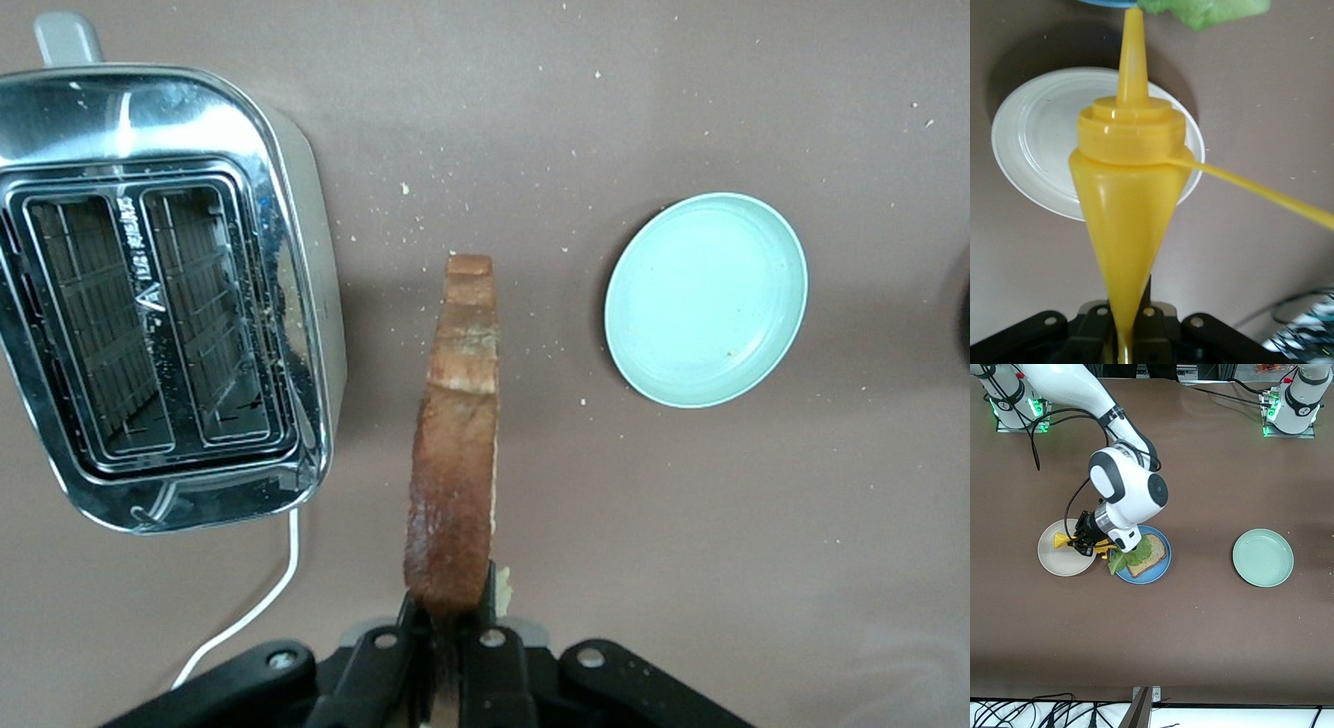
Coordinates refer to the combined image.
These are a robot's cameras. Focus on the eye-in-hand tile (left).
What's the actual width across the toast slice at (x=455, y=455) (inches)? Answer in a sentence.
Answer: A gripper closing on the toast slice at (x=455, y=455) needs an opening of about 0.7 in.
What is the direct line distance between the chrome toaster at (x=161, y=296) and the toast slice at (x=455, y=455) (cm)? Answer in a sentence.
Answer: The straight-line distance between the chrome toaster at (x=161, y=296) and the toast slice at (x=455, y=455) is 23.9 cm.
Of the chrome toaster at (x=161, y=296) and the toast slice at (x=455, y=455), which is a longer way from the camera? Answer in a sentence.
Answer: Between the chrome toaster at (x=161, y=296) and the toast slice at (x=455, y=455), the more distant from the lens is the chrome toaster.
